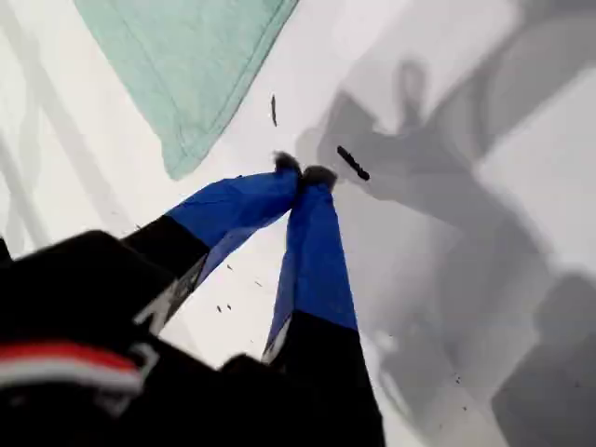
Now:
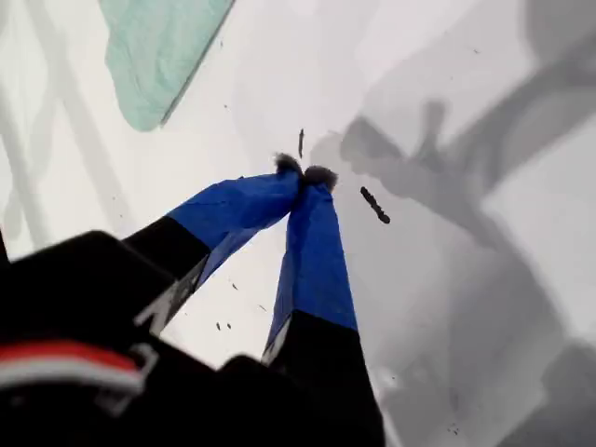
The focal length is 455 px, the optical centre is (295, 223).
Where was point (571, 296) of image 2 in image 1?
[552, 230]
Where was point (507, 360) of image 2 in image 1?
[497, 304]
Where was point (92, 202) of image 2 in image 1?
[86, 204]
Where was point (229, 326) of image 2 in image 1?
[229, 307]
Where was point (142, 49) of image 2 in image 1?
[114, 43]
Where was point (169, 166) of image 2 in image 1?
[153, 157]
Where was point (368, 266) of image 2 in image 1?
[353, 229]
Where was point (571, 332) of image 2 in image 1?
[556, 267]
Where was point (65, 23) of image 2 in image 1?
[39, 29]
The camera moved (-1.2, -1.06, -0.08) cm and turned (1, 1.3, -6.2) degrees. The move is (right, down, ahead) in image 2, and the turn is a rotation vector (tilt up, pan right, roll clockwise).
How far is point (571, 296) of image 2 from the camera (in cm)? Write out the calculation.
Same point in image 1: (552, 230)
Lens distortion: small
Without the rotation = (552, 230) rotated by (-1, -1.3, 6.2) degrees = (536, 265)
Disparity in x = 536 − 571 = -35 px
Pixels from centre = 536 − 295 = 241 px
Depth = (focal length × move right − pixels from centre × move ahead) ÷ disparity = (455 × (-1.2) − 241 × (-0.08)) ÷ (-35) = (-546 − (-19.28)) ÷ (-35) = -526.72 ÷ (-35) = 15.0 cm
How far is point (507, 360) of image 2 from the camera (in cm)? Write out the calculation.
Same point in image 1: (497, 304)
Lens distortion: small
Without the rotation = (497, 304) rotated by (-1, -1.3, 6.2) degrees = (475, 332)
Disparity in x = 475 − 507 = -32 px
Pixels from centre = 475 − 295 = 180 px
Depth = (focal length × move right − pixels from centre × move ahead) ÷ disparity = (455 × (-1.2) − 180 × (-0.08)) ÷ (-32) = (-546 − (-14.4)) ÷ (-32) = -531.6 ÷ (-32) = 16.6 cm
